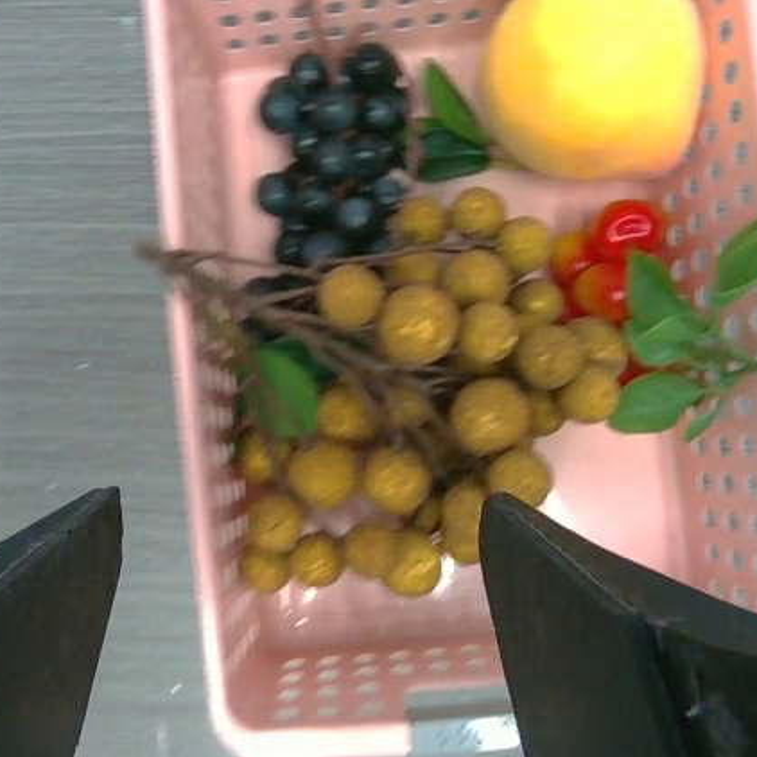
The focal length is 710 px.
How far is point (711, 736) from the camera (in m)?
0.07
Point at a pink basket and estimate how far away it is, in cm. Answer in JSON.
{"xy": [314, 673], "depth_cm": 27.8}
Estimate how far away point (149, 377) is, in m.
0.32
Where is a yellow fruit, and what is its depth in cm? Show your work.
Pixel: (591, 65)
Edge pixels: (479, 81), (702, 81)
Span in pixels = 702 - 479 = 223 px
Real span: about 7.8 cm
Distance from the camera = focal length * real span / span in pixels = 710 * 7.8 / 223 = 24.8 cm
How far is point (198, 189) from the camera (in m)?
0.27
